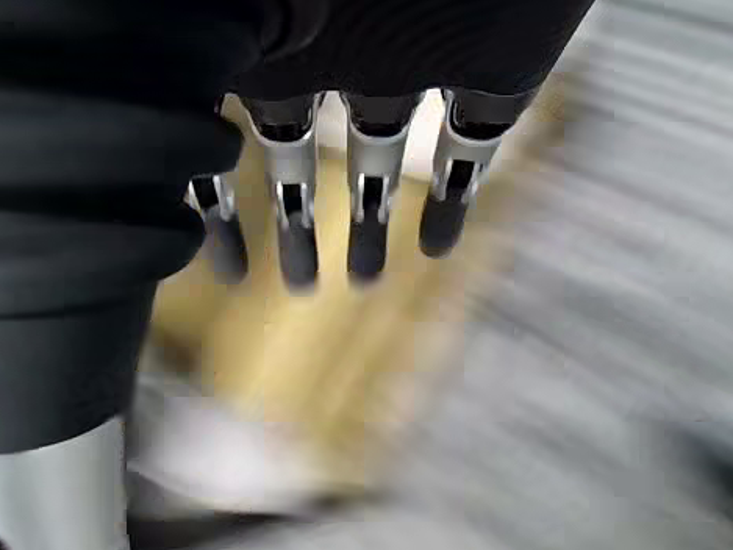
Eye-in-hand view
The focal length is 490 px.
Q1. What's the distance to the spot at 388,72 from the camera position?
A1. about 3.3 inches

Q2. Camera distance of the spot at 468,58?
A2. about 3.3 inches

Q3. How far does the spot at 499,24 sit from the spot at 96,375?
A3. about 3.0 inches

Q4. Give the depth of the spot at 96,375 relative to the camera.
A4. about 2.5 inches

Q5. Distance, the spot at 491,13 to the spot at 468,58?
A5. about 0.4 inches

Q6. Work out how far the spot at 491,13 is from the camera's viewpoint.
A6. about 2.9 inches

Q7. So how far away from us is the spot at 499,24 in this picture?
A7. about 3.0 inches

